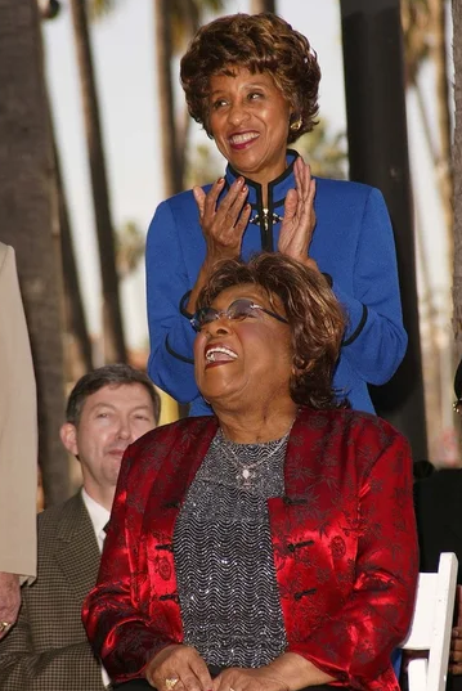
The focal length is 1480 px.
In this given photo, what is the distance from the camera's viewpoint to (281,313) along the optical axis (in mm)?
4293

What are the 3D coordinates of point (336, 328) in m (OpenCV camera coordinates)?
(0.31, -0.05, 4.33)

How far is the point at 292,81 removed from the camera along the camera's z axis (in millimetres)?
4636

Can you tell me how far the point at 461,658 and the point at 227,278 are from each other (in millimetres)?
1503

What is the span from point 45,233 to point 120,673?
4604 mm

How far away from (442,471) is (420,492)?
0.16m

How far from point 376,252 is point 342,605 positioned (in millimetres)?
1216

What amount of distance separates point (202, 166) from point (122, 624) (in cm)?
5355

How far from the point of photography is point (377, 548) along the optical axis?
3958 mm

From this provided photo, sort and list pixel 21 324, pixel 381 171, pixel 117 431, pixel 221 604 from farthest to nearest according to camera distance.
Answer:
pixel 381 171
pixel 117 431
pixel 21 324
pixel 221 604

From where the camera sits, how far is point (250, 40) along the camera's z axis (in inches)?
181

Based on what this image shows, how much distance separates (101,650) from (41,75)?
5.24 meters

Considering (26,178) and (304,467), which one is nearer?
(304,467)

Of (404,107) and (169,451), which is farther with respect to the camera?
(404,107)

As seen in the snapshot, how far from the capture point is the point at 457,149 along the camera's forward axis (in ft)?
20.8

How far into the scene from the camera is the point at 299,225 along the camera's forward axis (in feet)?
14.8

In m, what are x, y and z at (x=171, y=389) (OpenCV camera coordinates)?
(-0.19, 0.14, 4.70)

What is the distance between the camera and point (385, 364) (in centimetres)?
458

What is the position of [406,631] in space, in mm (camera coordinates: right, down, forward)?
(466, 761, 3942)

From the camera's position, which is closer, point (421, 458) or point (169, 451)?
point (169, 451)

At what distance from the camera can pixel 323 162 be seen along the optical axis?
2106 inches

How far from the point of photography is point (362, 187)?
15.6 feet

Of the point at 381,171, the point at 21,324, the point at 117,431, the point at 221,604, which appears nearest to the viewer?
the point at 221,604
